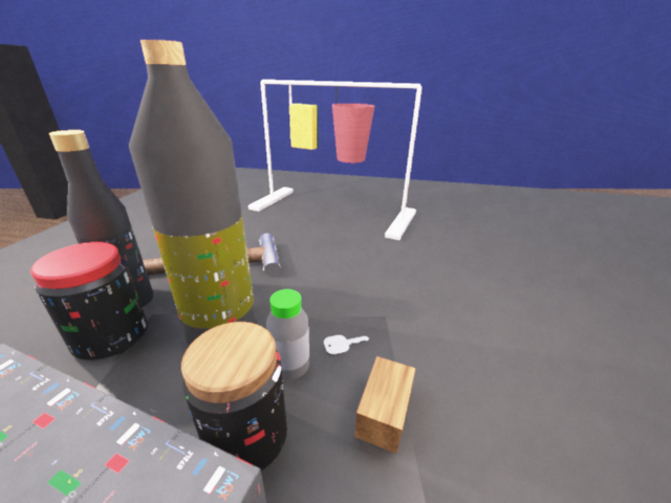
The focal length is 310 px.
Question: Looking at this photo, what's the depth of the cup at x=352, y=130?
Answer: It's about 61.3 centimeters away.

Question: From the camera's point of view, which is nearer: the bottle at x=99, y=208 or the point at x=142, y=172?
Answer: That would be the point at x=142, y=172.

Question: Is the separation between the sponge at x=304, y=126 and the camera under 43 centimeters? Yes or no?
Answer: No

Question: Which is nearer in depth, the point at x=636, y=231 or the point at x=321, y=334?
Answer: The point at x=321, y=334 sits closer.

Question: Which one's further back, the point at x=376, y=479 or the point at x=100, y=472?
Answer: It would be the point at x=376, y=479.

Question: If I'm looking through this camera, how far away is the point at x=365, y=292?
Answer: About 48.1 centimeters.

